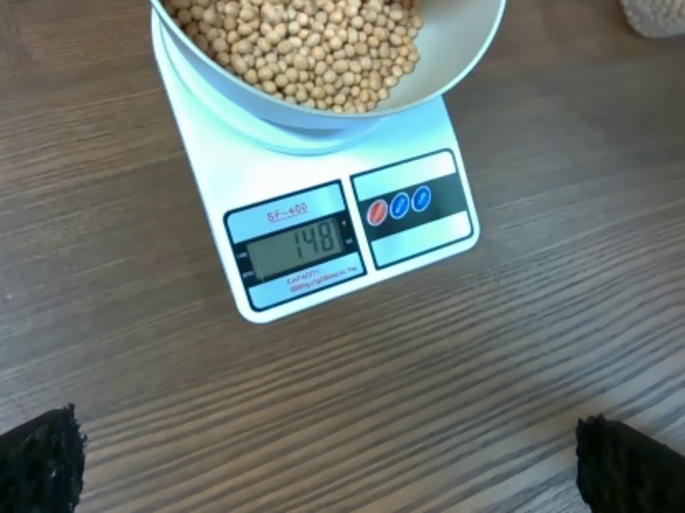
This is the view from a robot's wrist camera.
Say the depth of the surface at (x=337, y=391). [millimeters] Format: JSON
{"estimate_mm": 307}
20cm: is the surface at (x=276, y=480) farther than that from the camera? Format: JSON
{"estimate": true}
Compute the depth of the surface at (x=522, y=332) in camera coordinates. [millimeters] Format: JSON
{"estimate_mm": 344}
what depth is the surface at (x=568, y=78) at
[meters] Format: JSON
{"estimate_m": 0.374}
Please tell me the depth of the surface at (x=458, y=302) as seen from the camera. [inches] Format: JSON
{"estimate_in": 13.1}
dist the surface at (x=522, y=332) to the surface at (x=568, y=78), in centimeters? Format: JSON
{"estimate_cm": 18.2}
